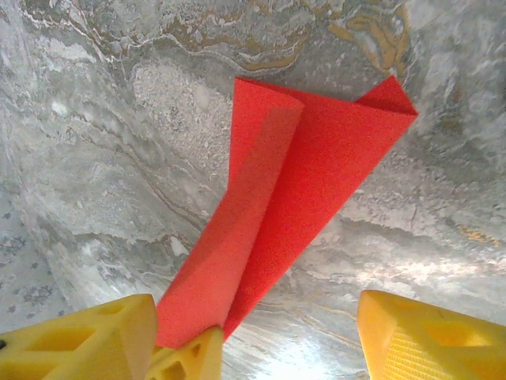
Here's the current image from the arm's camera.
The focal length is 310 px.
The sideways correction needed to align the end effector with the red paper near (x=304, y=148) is 20 mm to the right.
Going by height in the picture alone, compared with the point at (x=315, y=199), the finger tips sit lower.
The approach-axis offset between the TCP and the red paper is 56 mm.
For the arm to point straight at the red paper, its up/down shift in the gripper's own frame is 32 mm up.
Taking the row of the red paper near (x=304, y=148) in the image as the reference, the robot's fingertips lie below it.
